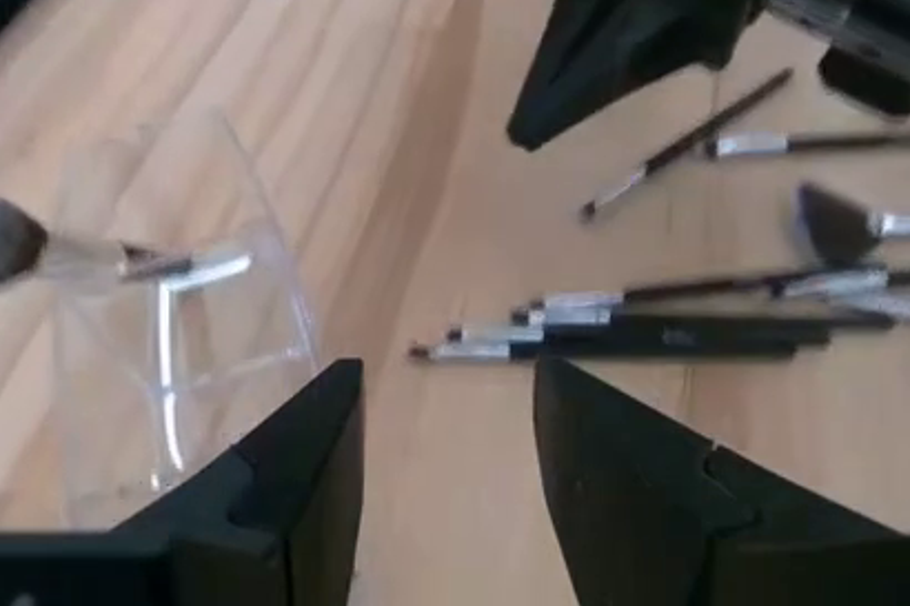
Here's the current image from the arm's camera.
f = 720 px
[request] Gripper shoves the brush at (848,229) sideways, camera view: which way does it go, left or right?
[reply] Right.
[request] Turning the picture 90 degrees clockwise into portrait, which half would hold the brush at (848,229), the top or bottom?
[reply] Bottom.
